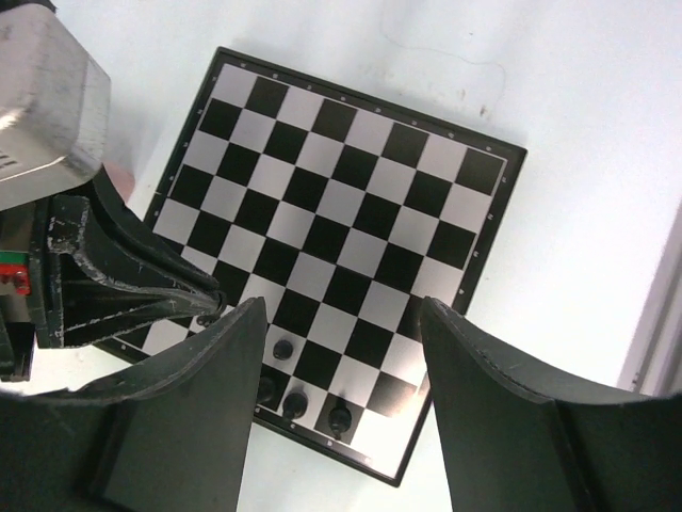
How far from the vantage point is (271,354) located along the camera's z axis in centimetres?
33.1

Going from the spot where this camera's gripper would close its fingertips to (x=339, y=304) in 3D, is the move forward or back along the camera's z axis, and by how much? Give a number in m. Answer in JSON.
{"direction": "forward", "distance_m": 0.180}

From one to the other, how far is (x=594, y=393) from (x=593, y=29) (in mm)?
377

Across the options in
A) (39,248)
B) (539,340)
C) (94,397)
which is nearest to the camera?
(94,397)

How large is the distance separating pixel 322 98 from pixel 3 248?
0.883ft

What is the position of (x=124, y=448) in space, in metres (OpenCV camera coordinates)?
(-0.030, 0.025, 0.055)

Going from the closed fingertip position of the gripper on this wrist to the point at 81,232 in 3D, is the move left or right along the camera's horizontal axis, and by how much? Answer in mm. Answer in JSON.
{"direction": "left", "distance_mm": 89}

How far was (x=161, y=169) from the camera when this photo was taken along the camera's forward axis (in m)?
0.372

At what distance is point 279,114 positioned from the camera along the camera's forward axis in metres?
0.348

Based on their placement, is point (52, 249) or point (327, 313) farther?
point (327, 313)

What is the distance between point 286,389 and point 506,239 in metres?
0.210

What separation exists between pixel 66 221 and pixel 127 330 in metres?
0.099

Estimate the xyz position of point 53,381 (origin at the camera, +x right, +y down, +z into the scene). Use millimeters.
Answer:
(-260, 109, 367)

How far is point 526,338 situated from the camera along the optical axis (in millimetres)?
321

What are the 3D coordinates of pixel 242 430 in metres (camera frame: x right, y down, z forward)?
(-0.029, 0.047, 0.114)

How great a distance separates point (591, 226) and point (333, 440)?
261 mm

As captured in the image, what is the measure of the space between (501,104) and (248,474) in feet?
1.203

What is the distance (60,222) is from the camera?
136 mm

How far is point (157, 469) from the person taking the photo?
6.5cm

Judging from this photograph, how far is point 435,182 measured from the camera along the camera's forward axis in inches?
12.98

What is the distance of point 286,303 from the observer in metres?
0.333

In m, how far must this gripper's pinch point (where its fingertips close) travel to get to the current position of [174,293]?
0.107

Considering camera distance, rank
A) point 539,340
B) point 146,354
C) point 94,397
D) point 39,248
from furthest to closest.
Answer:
1. point 146,354
2. point 539,340
3. point 39,248
4. point 94,397

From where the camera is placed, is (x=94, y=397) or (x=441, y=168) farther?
(x=441, y=168)

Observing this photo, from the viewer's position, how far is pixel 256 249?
1.114 feet

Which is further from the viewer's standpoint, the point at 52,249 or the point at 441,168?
the point at 441,168

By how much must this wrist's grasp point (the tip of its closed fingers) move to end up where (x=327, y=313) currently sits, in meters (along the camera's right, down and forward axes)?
(-0.013, 0.026, 0.180)
